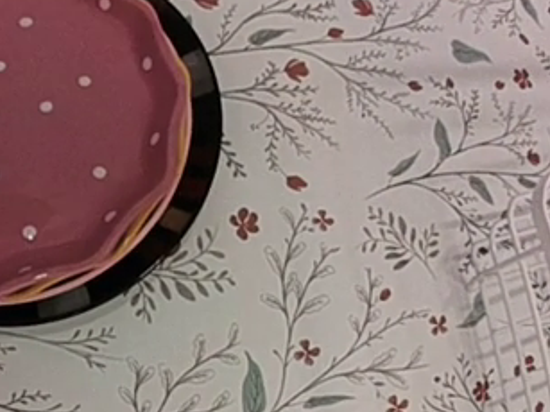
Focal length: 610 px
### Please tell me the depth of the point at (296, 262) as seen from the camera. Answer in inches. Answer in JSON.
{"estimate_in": 13.4}

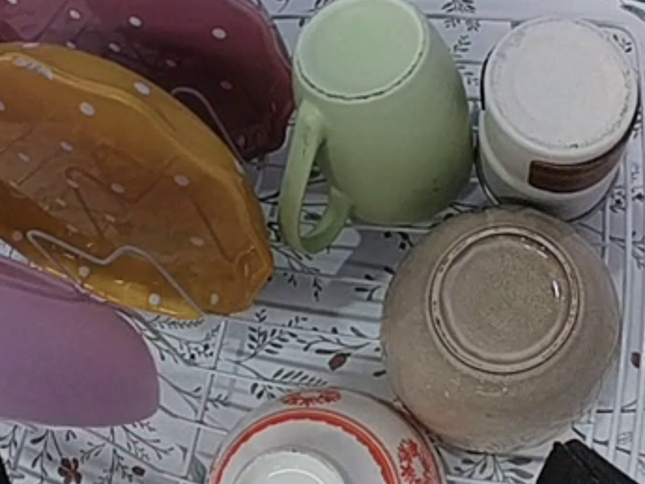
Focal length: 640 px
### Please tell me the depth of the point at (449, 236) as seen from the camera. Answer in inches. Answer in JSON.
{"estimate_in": 10.1}

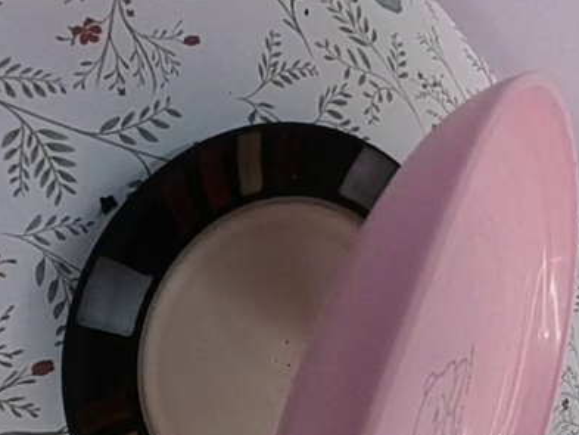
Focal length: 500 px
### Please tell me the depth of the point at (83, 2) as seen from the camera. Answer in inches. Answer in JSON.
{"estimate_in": 8.0}

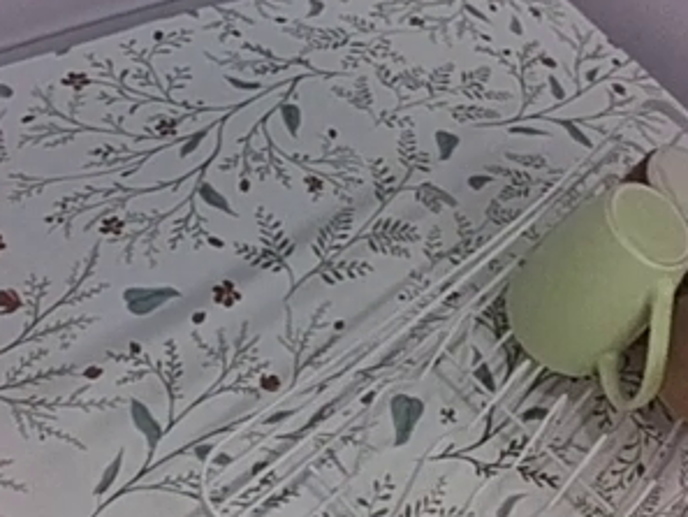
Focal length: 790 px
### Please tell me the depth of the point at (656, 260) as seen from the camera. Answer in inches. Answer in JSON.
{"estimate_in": 15.1}

